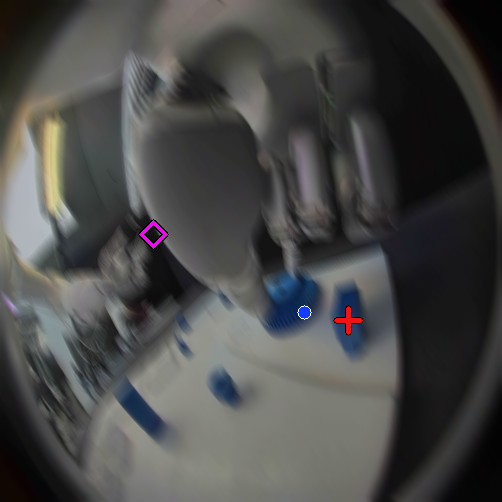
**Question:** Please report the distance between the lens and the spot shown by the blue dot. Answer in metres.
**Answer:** 0.102 m

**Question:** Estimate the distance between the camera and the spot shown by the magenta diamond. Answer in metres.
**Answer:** 2.194 m

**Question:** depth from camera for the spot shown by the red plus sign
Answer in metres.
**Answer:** 0.051 m

